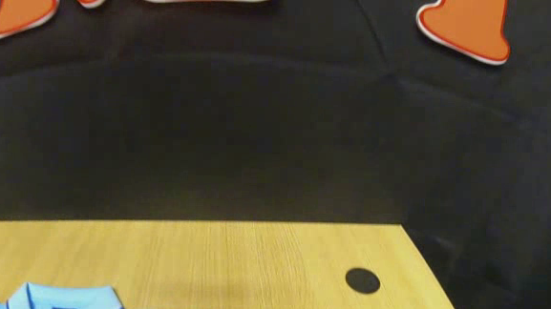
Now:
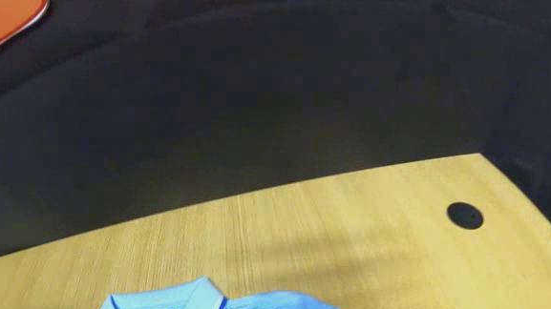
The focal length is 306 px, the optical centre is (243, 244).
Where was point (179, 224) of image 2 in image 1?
[104, 234]
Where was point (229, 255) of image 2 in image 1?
[138, 271]
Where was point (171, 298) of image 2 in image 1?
[77, 297]
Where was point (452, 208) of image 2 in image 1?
[352, 272]
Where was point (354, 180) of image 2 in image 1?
[270, 230]
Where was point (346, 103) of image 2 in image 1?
[279, 160]
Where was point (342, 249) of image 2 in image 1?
[237, 288]
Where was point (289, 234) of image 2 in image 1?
[195, 265]
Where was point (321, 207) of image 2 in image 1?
[231, 247]
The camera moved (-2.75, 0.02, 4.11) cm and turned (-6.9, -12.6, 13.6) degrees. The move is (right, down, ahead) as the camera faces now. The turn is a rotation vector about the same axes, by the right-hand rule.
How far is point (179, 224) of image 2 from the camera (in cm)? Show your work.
Same point in image 1: (104, 234)
Lens distortion: too large to triangulate
Depth ≈ 42.2 cm
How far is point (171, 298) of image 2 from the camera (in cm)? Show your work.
Same point in image 1: (77, 297)
Lens distortion: too large to triangulate
Depth ≈ 33.2 cm
